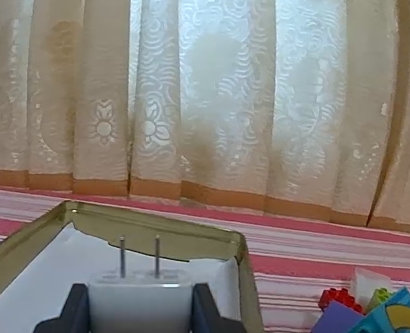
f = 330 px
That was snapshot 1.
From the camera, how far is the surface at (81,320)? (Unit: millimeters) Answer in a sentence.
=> The scene depth at the surface at (81,320) is 88 mm.
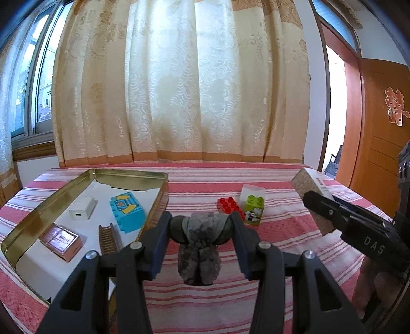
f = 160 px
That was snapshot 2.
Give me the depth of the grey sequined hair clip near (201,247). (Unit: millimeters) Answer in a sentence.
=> As far as I can tell, the grey sequined hair clip near (201,247) is 98 mm from the camera.
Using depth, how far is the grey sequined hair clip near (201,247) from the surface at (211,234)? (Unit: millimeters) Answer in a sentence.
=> The surface at (211,234) lies at a distance from the grey sequined hair clip near (201,247) of about 11 mm.
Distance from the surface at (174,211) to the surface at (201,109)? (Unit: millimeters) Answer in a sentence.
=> A straight line from the surface at (201,109) to the surface at (174,211) would be 367 mm long.
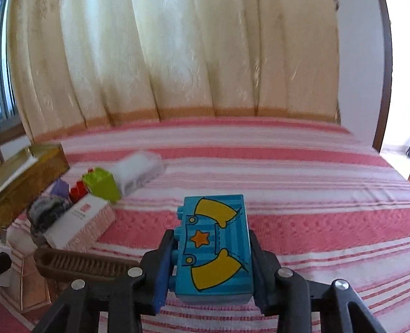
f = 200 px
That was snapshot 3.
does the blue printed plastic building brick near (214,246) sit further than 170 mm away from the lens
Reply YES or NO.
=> NO
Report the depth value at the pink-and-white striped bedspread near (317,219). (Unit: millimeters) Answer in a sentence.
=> From the viewpoint of this photo, the pink-and-white striped bedspread near (317,219) is 186 mm away.
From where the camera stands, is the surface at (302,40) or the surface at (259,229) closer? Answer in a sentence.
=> Of the surface at (302,40) and the surface at (259,229), nearest the camera position is the surface at (259,229).
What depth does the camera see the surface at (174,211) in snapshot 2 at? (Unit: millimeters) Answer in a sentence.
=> The camera is separated from the surface at (174,211) in snapshot 2 by 277 mm.
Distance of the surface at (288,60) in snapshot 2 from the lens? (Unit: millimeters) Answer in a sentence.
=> The surface at (288,60) in snapshot 2 sits 435 mm from the camera.
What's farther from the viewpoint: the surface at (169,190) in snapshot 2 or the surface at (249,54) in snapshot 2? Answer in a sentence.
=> Ranking the surface at (169,190) in snapshot 2 and the surface at (249,54) in snapshot 2 by depth, the farther comes out as the surface at (249,54) in snapshot 2.
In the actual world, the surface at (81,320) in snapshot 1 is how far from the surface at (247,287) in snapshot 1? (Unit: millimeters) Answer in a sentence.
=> The segment joining the surface at (81,320) in snapshot 1 and the surface at (247,287) in snapshot 1 has a length of 186 mm.
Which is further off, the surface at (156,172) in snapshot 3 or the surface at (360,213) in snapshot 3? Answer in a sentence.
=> Measured from the camera, the farther of the surface at (156,172) in snapshot 3 and the surface at (360,213) in snapshot 3 is the surface at (156,172) in snapshot 3.
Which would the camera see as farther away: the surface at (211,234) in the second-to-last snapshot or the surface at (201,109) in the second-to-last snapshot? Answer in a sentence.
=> In terms of distance to the camera, between the surface at (211,234) in the second-to-last snapshot and the surface at (201,109) in the second-to-last snapshot the larger belongs to the surface at (201,109) in the second-to-last snapshot.
